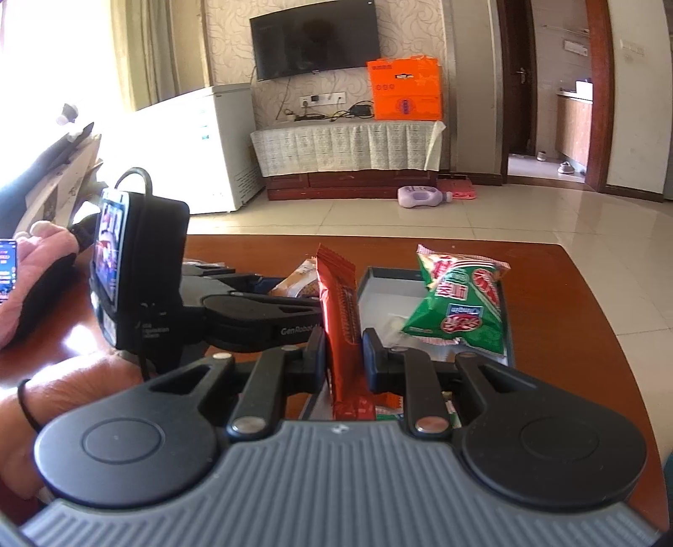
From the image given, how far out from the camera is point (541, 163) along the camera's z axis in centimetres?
269.0

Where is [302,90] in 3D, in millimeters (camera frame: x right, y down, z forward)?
(-310, -1286, 2087)

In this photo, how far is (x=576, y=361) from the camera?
267mm

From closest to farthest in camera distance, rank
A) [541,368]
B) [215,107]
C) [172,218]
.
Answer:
[172,218] < [541,368] < [215,107]

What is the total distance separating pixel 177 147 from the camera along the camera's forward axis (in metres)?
1.810

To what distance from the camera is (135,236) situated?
0.119 m

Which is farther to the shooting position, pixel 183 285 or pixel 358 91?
pixel 358 91

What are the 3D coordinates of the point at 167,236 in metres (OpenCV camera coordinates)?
(-0.084, -0.011, 0.131)

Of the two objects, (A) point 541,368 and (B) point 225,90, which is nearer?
(A) point 541,368

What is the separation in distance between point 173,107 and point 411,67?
4.985ft

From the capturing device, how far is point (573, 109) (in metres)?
2.257

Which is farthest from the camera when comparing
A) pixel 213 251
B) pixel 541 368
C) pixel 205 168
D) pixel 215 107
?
pixel 205 168

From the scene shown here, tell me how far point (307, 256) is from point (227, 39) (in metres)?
2.458

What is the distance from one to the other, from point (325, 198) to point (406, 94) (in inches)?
34.42

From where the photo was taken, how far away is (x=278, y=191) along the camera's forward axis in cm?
212.5

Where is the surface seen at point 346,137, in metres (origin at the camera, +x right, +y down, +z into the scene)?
(0.019, -0.756, 1.814)

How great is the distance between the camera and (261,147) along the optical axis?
1.959m

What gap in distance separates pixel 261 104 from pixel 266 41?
1.724 feet

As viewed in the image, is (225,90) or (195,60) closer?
(225,90)

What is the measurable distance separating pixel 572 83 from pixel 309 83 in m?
2.991

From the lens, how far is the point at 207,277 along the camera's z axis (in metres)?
0.212

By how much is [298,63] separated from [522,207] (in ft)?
6.029

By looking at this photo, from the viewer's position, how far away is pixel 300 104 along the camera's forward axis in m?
2.146
